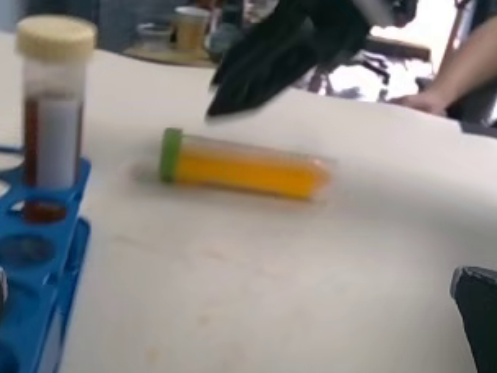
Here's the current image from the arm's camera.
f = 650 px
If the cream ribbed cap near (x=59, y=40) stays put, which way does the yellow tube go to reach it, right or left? left
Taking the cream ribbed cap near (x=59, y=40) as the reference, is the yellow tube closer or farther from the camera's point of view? farther
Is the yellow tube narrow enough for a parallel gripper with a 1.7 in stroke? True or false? true
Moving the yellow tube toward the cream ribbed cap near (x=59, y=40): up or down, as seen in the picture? up
